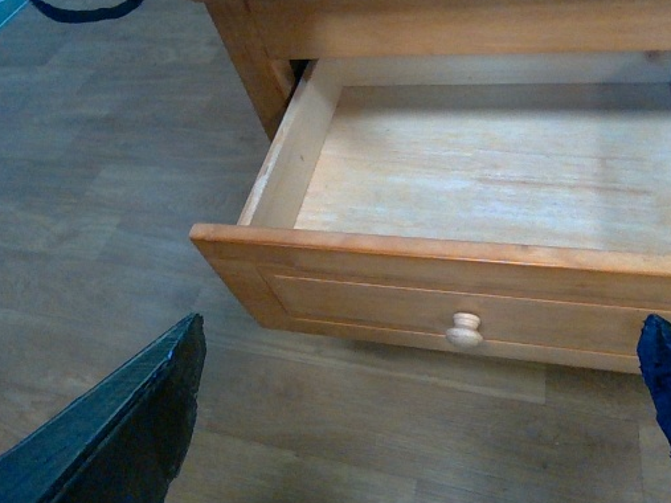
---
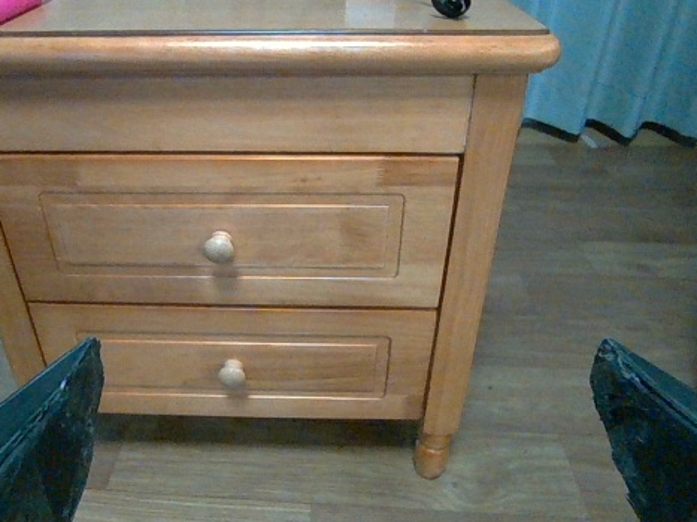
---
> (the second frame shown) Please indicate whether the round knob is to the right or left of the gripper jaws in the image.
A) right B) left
B
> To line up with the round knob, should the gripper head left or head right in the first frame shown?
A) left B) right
B
